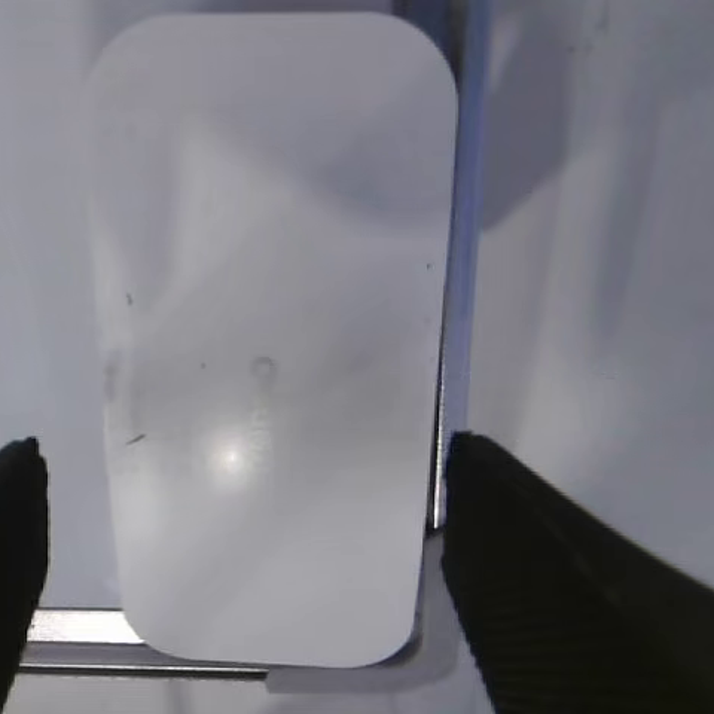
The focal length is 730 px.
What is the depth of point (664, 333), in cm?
16.7
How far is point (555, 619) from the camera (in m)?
0.083
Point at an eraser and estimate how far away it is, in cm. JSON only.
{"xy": [269, 326], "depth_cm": 14.0}
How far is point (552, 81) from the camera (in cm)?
15.0
